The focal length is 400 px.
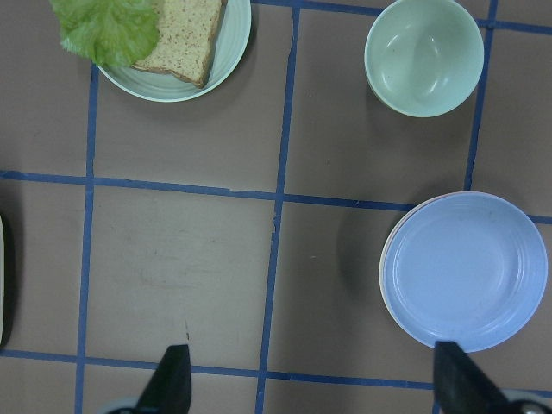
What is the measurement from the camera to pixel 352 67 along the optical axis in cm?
49.9

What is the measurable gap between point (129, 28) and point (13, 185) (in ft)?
0.82

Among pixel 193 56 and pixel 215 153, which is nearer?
pixel 193 56

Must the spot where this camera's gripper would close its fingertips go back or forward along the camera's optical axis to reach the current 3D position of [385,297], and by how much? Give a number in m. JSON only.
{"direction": "forward", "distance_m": 0.340}

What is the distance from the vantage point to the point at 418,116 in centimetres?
46.1

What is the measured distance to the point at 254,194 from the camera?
0.51 meters

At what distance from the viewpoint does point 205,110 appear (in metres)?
0.50

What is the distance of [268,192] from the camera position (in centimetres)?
51.2

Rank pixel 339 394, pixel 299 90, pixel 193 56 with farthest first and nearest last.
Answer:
pixel 339 394 > pixel 299 90 > pixel 193 56

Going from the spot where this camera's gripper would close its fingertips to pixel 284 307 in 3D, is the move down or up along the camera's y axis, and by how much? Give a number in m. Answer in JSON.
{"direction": "down", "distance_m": 0.075}

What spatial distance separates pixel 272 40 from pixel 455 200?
0.30 meters

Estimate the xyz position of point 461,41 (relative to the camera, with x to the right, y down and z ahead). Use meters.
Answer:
(0.210, -0.191, 0.461)

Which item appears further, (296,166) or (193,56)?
(296,166)

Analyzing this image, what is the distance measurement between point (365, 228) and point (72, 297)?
39.2cm

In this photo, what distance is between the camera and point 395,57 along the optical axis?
0.49m

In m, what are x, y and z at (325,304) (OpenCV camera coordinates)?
(0.060, 0.130, 0.527)

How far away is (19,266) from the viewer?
0.51 metres

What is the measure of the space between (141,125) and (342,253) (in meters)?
0.30

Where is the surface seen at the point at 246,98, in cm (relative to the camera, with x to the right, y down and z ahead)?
(-4.2, -13.5, 49.9)

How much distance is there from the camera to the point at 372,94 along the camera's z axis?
503 millimetres

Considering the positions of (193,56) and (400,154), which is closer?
(193,56)

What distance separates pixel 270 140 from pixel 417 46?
0.694 feet

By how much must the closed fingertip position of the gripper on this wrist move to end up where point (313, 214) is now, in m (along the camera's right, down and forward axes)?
(0.032, -0.048, 0.355)

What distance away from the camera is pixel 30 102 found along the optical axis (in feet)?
1.62

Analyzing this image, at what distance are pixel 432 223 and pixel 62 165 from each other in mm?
475

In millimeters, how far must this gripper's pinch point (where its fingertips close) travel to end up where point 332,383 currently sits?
423

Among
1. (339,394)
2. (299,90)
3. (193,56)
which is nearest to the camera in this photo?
(193,56)
